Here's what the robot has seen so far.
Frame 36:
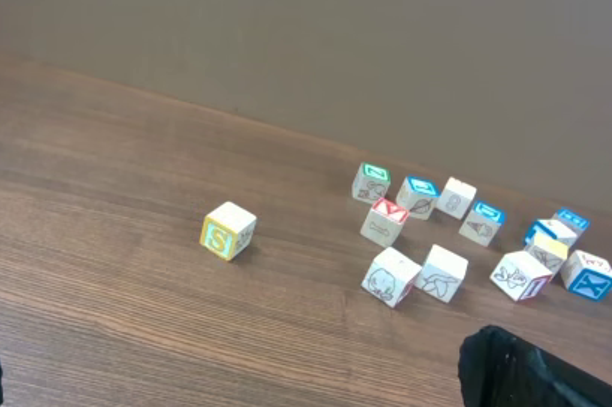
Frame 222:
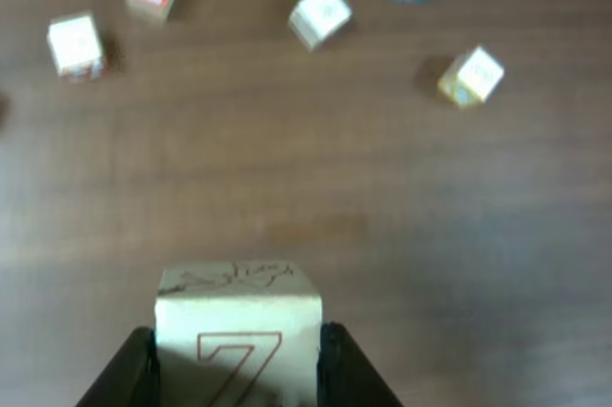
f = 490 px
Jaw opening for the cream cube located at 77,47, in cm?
3.4

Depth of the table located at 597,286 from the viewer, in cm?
40.5

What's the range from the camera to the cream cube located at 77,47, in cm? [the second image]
32.9

